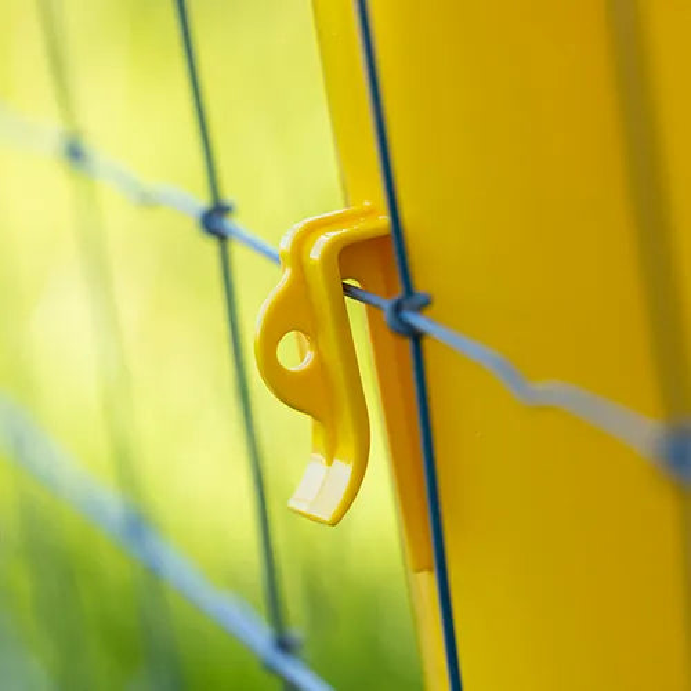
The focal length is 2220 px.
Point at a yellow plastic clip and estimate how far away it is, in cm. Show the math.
Location: (324, 353)
Endpoints: (321, 217), (324, 521)
Span in the image = √((324 - 321)² + (521 - 217)²) = 304 px
Actual span ≈ 5.0 cm
Depth = focal length · actual span / span in the image = 2220 · 5.0 / 304 = 36.5 cm
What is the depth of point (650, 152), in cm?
31.2
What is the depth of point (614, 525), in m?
0.338
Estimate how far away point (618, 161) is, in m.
0.319
